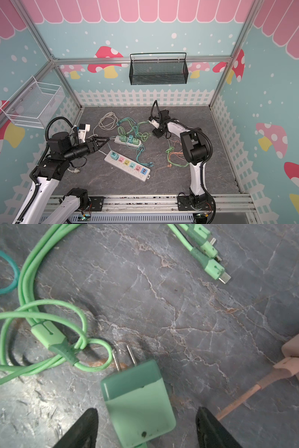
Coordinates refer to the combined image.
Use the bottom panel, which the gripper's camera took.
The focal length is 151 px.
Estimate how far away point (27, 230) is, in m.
0.127
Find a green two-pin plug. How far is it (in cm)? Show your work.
Location: (138, 402)
Edge pixels: (110, 419), (169, 399)
Span in pixels = sqrt((169 - 110)^2 + (419 - 399)^2) = 62 px
Actual span ≈ 4.0 cm
Depth = focal length * actual span / span in pixels = 151 * 4.0 / 62 = 9.7 cm
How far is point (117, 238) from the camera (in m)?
0.130
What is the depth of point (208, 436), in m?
0.073
